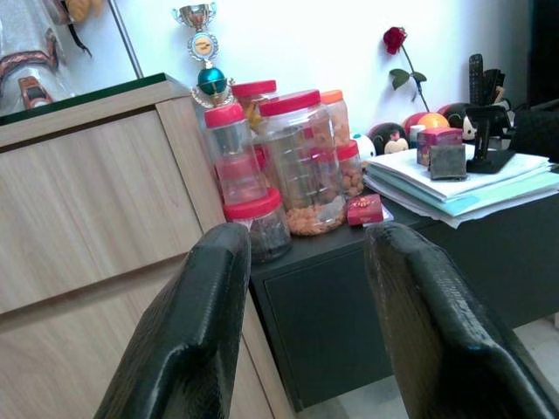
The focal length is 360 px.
How much farther from the camera is the spot at <396, 12> than the spot at <293, 229>?
(A) 220 millimeters (B) 101 millimeters (C) 46 millimeters
(A) 220 millimeters

How much farther from the viewer is the spot at <217, 144> than the spot at <105, 190>?
(A) 248 millimeters (B) 436 millimeters
(A) 248 millimeters

Next: the spot at <156, 203> or the spot at <453, 102>, which is closer to the camera?
(A) the spot at <453, 102> (B) the spot at <156, 203>
(B) the spot at <156, 203>

